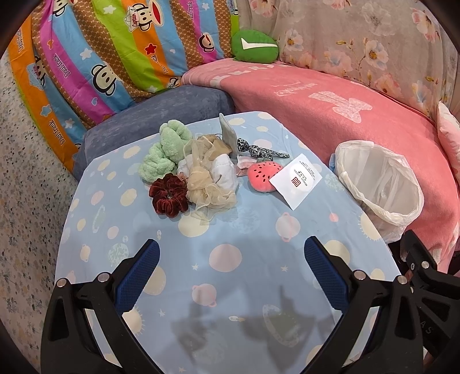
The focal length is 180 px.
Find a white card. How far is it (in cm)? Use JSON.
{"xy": [297, 178], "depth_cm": 30.6}
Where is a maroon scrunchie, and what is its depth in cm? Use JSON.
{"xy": [168, 191], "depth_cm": 30.9}
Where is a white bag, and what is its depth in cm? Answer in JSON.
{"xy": [379, 177], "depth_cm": 37.4}
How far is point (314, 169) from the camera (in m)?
0.329
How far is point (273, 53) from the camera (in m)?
0.992
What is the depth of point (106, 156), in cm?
47.9
